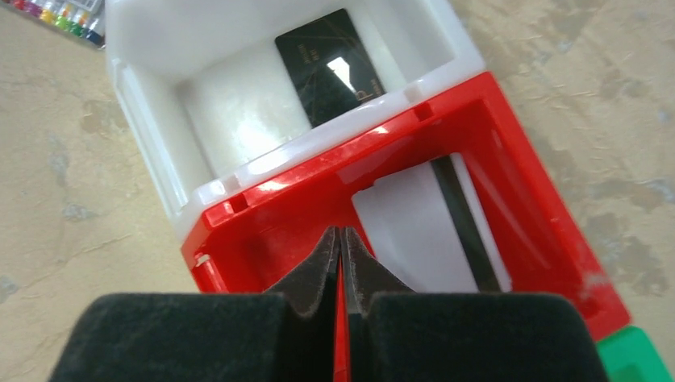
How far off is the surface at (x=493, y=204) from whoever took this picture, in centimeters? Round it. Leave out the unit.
20
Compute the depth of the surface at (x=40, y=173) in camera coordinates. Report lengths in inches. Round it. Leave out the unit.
10
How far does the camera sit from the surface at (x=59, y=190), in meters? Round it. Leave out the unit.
0.24
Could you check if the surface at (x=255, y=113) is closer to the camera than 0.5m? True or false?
true
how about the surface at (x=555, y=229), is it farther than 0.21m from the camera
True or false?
false
